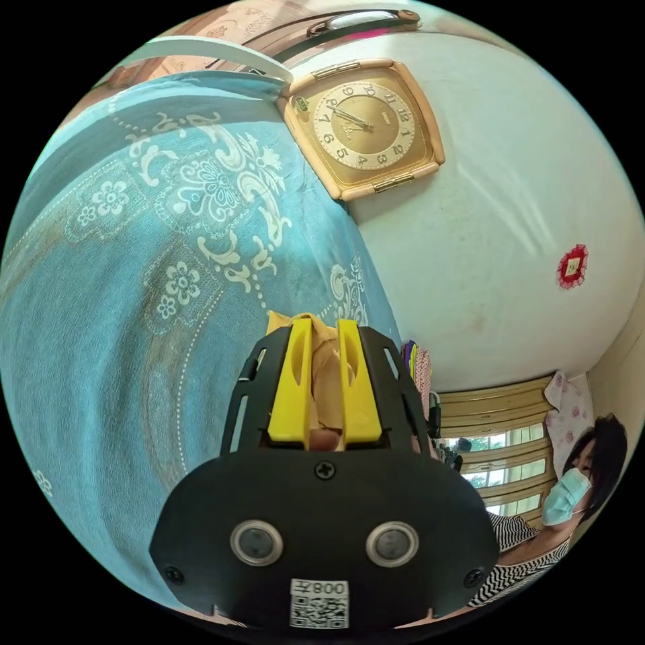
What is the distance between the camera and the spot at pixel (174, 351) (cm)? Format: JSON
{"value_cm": 13}
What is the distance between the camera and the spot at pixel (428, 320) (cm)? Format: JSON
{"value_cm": 98}
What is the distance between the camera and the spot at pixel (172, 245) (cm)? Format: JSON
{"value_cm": 13}
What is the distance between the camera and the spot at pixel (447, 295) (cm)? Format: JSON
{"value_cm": 81}
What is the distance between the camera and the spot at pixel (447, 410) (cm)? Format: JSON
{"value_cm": 163}
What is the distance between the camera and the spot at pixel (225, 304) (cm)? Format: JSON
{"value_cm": 19}
